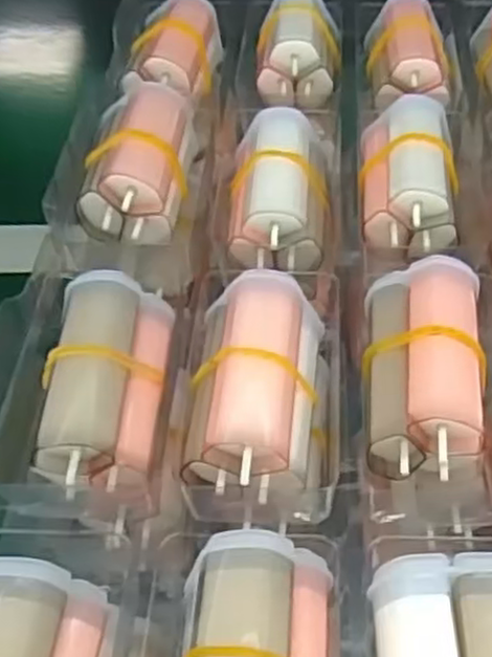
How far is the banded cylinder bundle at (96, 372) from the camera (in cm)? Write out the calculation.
Edges: (119, 272), (86, 490)
Real span ≈ 6.7 cm
Span in the image = √((119 - 86)² + (490 - 272)²) = 220 px
Focal length ≈ 750 px
Depth = focal length · real span / span in the image = 750 · 6.7 / 220 = 22.8 cm
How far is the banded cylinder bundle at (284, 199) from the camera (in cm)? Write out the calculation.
Edges: (290, 107), (280, 269)
Real span ≈ 6.2 cm
Span in the image = √((290 - 280)² + (269 - 107)²) = 162 px
Depth = focal length · real span / span in the image = 750 · 6.2 / 162 = 28.7 cm
